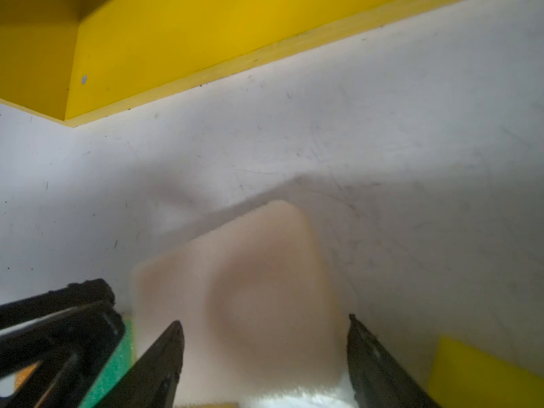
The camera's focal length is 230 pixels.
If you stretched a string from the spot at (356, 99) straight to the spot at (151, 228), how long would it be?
A straight line from the spot at (356, 99) to the spot at (151, 228) would be 160 mm long.
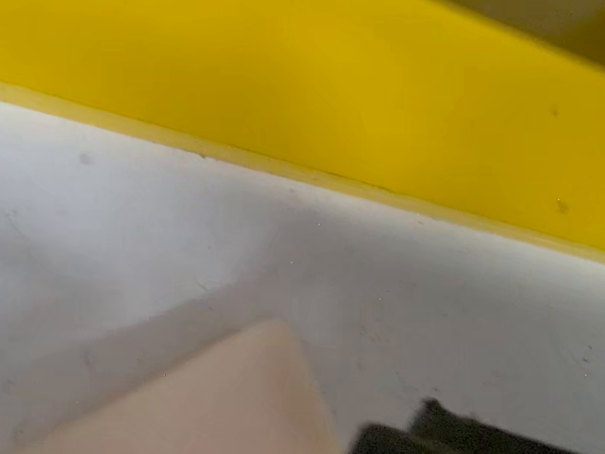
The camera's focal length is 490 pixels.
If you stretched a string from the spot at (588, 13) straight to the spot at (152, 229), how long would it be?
A straight line from the spot at (588, 13) to the spot at (152, 229) would be 308 mm long.
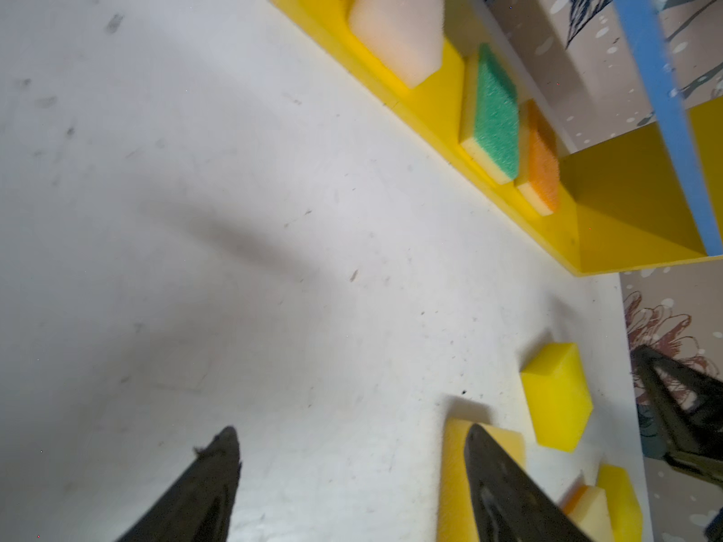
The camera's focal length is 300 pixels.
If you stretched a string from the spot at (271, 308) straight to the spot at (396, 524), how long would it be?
A straight line from the spot at (271, 308) to the spot at (396, 524) would be 143 mm long.
